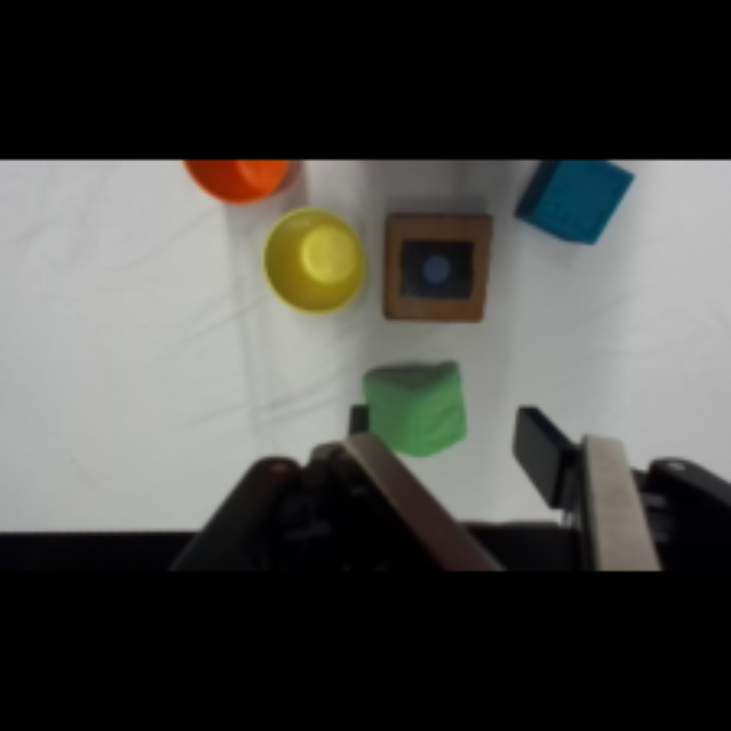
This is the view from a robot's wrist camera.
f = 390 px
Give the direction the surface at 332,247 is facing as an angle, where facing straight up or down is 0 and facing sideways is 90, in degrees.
1
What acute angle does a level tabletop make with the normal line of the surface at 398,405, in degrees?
58
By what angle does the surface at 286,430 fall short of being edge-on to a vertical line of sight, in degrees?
90
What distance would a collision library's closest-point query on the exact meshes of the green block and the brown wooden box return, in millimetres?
58
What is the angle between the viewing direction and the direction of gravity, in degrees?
19
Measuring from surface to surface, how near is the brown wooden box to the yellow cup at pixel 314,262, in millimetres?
20
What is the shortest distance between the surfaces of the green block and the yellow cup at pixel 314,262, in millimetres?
82
